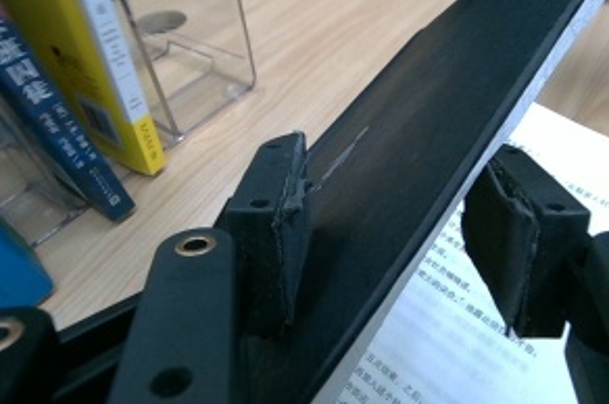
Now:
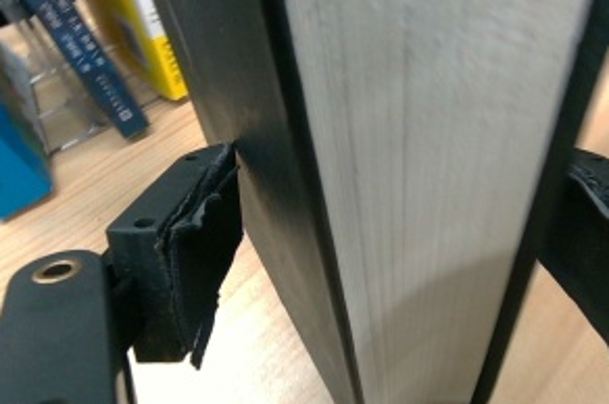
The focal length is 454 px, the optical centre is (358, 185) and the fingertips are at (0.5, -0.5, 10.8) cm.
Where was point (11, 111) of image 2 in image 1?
out of view
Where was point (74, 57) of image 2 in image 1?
[69, 156]
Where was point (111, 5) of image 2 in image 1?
[79, 92]
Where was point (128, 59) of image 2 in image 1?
[101, 142]
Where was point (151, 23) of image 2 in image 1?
[130, 109]
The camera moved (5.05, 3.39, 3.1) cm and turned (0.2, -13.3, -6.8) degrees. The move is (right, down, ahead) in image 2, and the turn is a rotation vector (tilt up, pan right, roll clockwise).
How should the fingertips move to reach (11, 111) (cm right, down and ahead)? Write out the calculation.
In image 1: out of view, so can't triangulate
Depth ≈ 23.2 cm
Right of the camera ≈ -17.9 cm
Down from the camera ≈ -3.8 cm
From the fingertips = (right, down, depth) - fingertips = (-17.9, -3.8, 23.2) - (0.5, -0.5, 10.8) = (-18.4, -3.3, 12.4) cm
Would closing now pinch that exact spot? no
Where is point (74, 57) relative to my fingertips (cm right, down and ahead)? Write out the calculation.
In image 1: (69, 156)
Lens distortion: small
Without the rotation = (69, 156) rotated by (-0.2, 13.3, 6.8) degrees = (205, 136)
Shift in x = 205 - 74 = 131 px
Pixels from centre = 205 - 358 = -153 px
Depth = (focal length * move right - pixels from centre * move ahead) / shift = (454 * 5.05 - (-153) * 3.1) / 131 = (2292.7 - (-474.3)) / 131 = 2767 / 131 = 21.1 cm
Right of the camera ≈ -13.4 cm
Down from the camera ≈ -6.0 cm
From the fingertips = (right, down, depth) - fingertips = (-13.4, -6.0, 21.1) - (0.5, -0.5, 10.8) = (-13.9, -5.5, 10.3) cm
Would closing now pinch that exact spot? no
